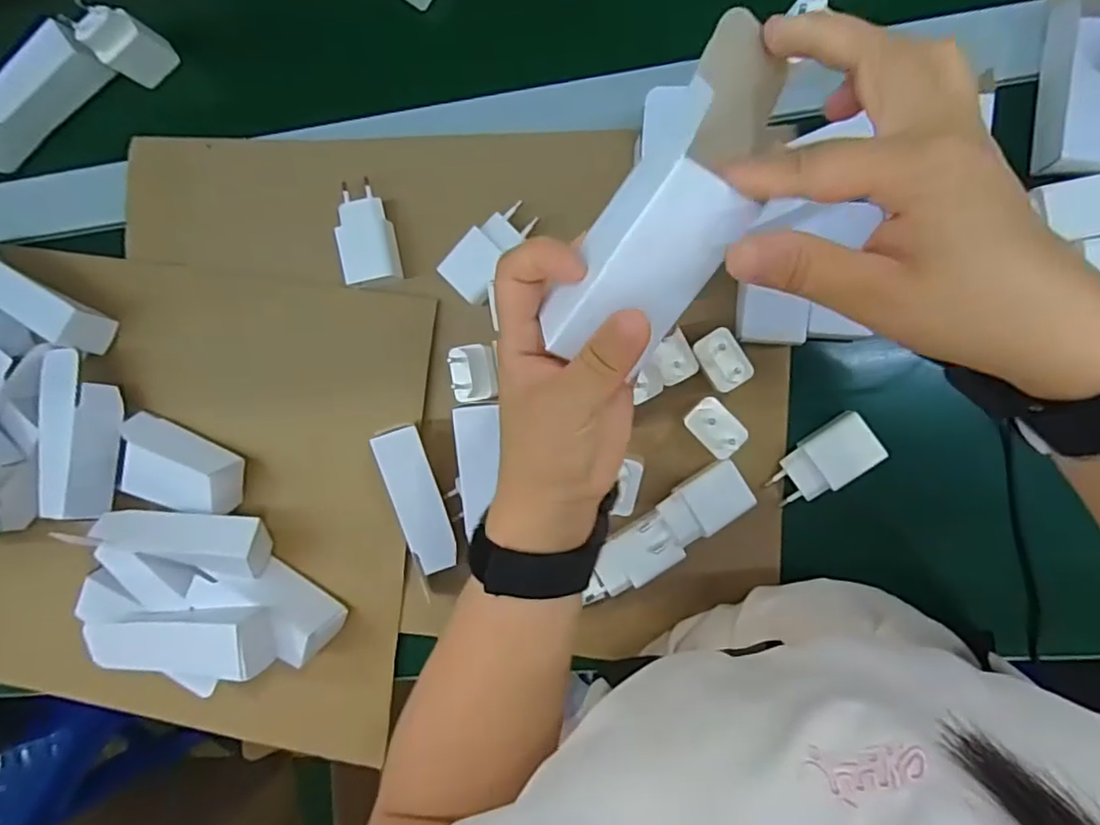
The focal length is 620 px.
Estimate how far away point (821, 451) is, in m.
0.433
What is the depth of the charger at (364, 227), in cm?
48.0
